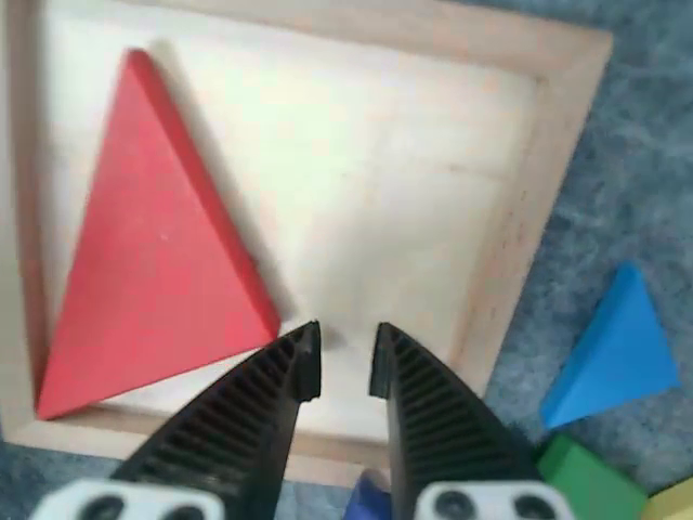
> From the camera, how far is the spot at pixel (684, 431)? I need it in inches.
5.5in
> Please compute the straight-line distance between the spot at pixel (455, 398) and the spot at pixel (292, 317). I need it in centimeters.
5.0cm
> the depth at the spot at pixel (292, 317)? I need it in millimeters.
130mm
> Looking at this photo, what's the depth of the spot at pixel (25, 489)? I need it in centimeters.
15.8cm
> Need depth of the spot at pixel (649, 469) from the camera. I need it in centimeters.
14.7cm
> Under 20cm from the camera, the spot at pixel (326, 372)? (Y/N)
Y
